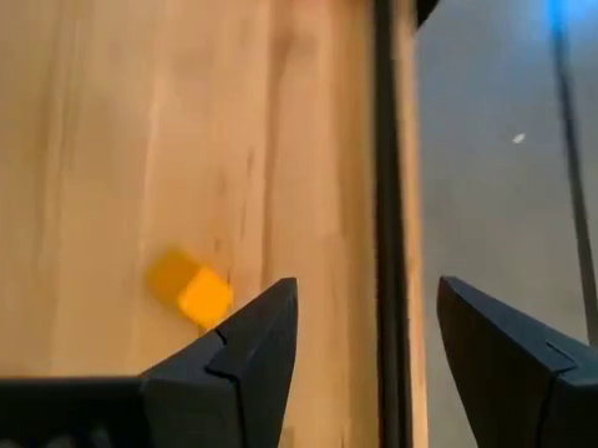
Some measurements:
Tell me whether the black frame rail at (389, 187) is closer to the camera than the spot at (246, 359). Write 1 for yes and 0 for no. 0
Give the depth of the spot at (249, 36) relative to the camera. About 352 mm
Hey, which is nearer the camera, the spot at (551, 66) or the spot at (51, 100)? The spot at (51, 100)
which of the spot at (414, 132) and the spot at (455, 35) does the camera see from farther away The spot at (455, 35)
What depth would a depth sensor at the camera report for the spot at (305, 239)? About 331 mm
